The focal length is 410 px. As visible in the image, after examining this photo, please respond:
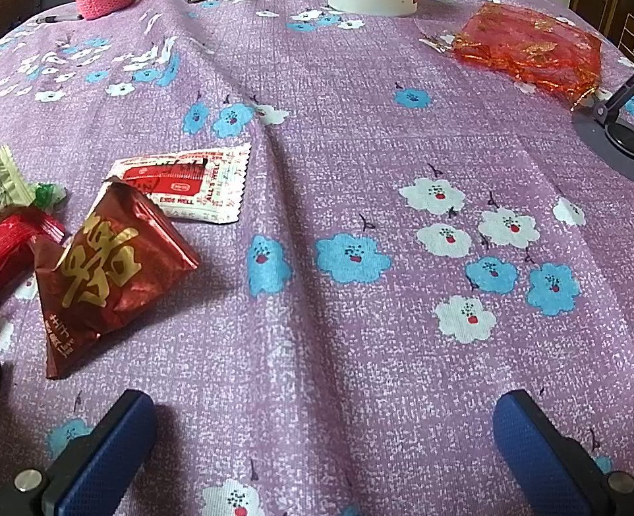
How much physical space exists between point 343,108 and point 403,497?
0.616ft

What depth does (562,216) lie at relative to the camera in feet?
0.517

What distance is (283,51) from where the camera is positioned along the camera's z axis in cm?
26.1

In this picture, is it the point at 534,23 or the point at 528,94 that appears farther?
the point at 534,23

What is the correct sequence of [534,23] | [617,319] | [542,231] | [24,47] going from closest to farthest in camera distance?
[617,319], [542,231], [534,23], [24,47]

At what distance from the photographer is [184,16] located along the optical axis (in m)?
0.321

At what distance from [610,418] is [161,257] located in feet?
0.524

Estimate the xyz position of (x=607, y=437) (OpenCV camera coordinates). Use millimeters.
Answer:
(96, 58, 98)

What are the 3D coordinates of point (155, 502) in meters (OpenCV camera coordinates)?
(-0.046, 0.068, 0.093)

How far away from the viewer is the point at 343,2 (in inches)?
12.48

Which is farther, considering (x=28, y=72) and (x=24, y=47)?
(x=24, y=47)

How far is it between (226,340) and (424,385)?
0.064 m

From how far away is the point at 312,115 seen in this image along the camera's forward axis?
8.18 inches

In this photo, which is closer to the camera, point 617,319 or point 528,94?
point 617,319

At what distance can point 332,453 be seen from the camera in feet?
0.306

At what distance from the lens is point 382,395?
0.115 metres

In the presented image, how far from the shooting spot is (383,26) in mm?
295

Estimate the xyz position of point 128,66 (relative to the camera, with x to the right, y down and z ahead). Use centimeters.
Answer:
(-14.2, -14.6, 26.0)

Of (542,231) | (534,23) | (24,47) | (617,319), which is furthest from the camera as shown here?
(24,47)

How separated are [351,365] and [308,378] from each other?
0.070 feet

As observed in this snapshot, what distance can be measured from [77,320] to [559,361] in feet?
0.534

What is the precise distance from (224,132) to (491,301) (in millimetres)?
137

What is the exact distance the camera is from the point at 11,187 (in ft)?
0.468
